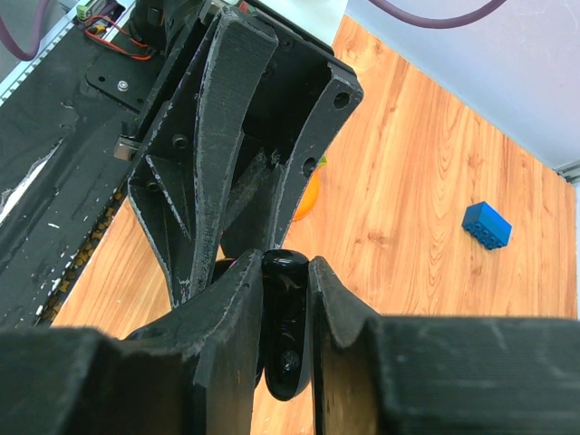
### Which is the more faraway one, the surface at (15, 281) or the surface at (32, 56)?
the surface at (32, 56)

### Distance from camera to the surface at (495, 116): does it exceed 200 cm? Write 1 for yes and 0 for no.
0

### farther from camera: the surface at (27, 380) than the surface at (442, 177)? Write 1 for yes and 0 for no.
0

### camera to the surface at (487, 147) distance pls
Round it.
approx. 66 cm

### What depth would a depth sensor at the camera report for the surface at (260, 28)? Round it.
approx. 14 cm

